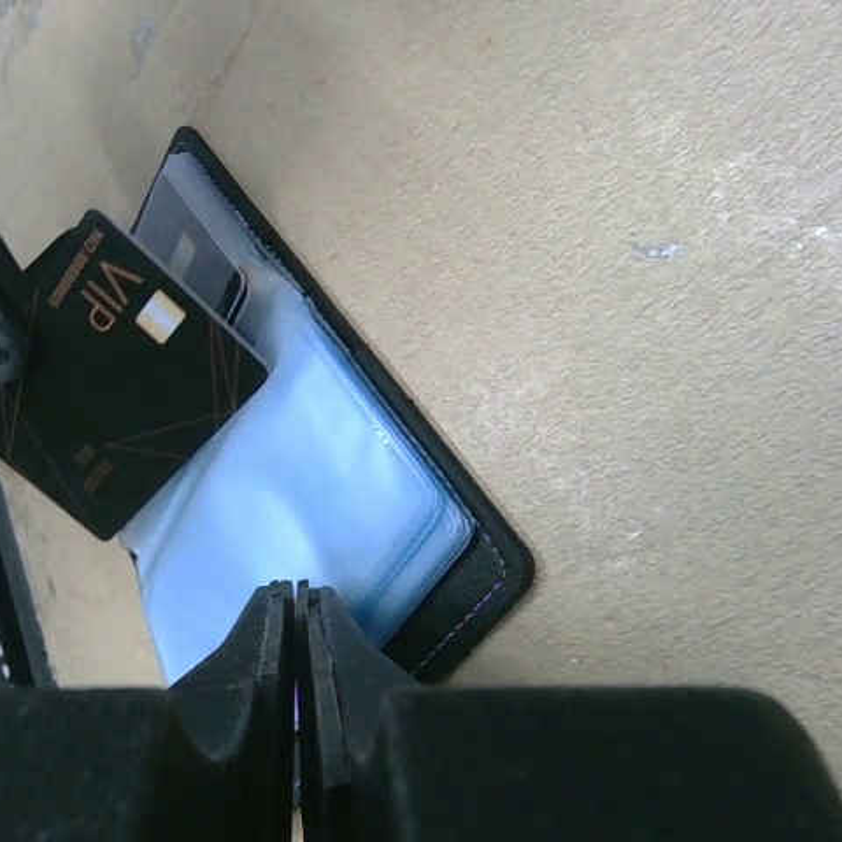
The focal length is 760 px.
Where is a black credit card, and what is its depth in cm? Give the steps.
Location: (142, 372)
Endpoints: (27, 316), (187, 458)
Span in pixels = √((187 − 27)² + (458 − 316)²) = 214 px
Real span ≈ 5.2 cm
Distance = focal length × real span / span in pixels = 760 × 5.2 / 214 = 18.5 cm
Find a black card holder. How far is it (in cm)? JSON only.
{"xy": [483, 586], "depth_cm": 13.2}
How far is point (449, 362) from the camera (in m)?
0.144
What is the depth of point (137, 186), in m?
0.237
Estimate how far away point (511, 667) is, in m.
0.131
